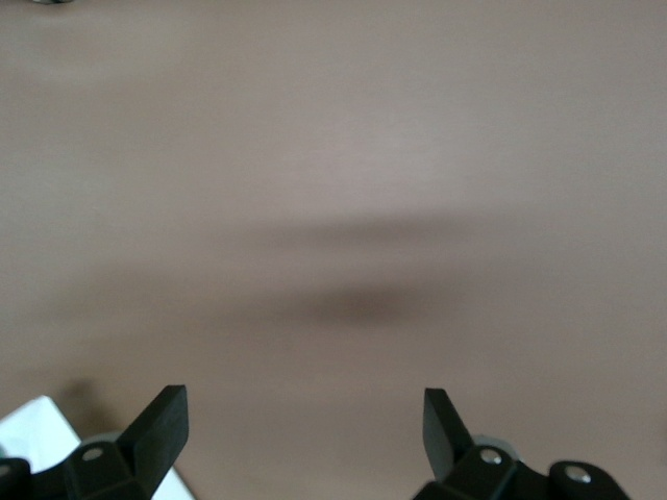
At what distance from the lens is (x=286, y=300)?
475mm

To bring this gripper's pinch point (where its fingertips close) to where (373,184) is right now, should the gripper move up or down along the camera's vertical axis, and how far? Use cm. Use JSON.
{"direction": "up", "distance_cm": 13.3}

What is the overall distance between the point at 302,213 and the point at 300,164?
0.178 feet

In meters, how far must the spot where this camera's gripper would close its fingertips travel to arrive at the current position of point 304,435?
0.378

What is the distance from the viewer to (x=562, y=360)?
44.8 cm

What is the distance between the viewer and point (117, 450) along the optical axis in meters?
0.111

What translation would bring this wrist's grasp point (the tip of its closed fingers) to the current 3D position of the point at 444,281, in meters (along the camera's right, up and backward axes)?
(0.131, 0.026, -0.286)

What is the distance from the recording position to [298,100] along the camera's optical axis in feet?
1.433

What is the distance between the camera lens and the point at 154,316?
0.499 meters

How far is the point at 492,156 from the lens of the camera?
0.423m

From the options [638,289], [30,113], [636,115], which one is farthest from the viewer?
[30,113]

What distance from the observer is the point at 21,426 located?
1.462 feet

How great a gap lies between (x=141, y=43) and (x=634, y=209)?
0.561m

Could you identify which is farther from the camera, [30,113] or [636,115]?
[30,113]

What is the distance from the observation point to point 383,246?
1.481 ft

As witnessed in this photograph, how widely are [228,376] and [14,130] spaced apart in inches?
15.54

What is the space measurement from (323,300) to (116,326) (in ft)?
0.884

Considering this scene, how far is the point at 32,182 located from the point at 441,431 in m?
0.563

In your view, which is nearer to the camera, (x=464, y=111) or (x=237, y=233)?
(x=464, y=111)

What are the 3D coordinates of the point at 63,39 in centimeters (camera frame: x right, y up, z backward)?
(-31.2, 24.3, -45.6)

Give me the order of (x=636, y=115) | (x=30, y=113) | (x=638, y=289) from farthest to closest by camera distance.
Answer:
(x=30, y=113) > (x=638, y=289) > (x=636, y=115)

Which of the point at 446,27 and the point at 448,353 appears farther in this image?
the point at 448,353

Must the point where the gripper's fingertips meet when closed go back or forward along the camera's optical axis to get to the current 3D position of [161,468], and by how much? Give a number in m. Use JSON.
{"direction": "back", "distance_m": 0.037}

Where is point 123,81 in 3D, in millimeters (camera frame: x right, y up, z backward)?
(-243, 194, -456)

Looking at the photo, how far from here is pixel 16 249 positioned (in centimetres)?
50.7

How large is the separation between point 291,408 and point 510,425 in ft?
0.854

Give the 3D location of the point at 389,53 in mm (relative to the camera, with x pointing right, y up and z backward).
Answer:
(55, 207, -418)
